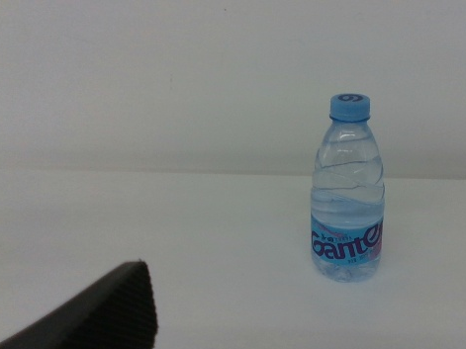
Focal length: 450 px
- In which lateral direction, left or right, does the bottle sit relative to the gripper? Answer in a sentence.
- In this image, the bottle sits on the gripper's right.
- If we only count the gripper's forward direction, how far is the bottle from the fingertips in centimeters? A rough figure will do. Answer in a sentence.
- In the gripper's forward direction, the gap from the tips to the bottle measures 22 cm.
